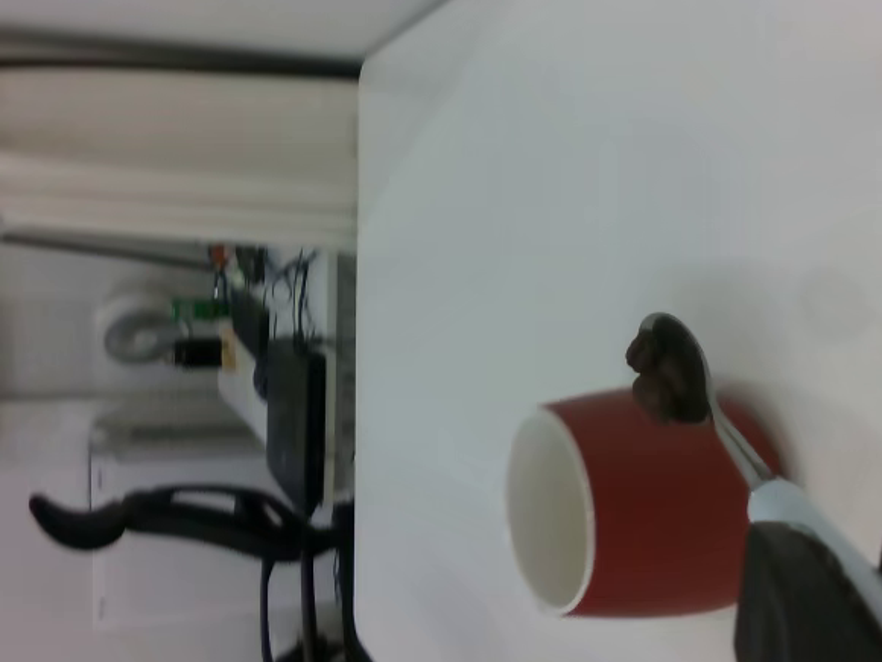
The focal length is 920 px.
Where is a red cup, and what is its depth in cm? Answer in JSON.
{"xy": [627, 504], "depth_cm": 31.9}
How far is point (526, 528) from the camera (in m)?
0.37
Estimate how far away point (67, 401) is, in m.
2.49
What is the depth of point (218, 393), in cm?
261.2
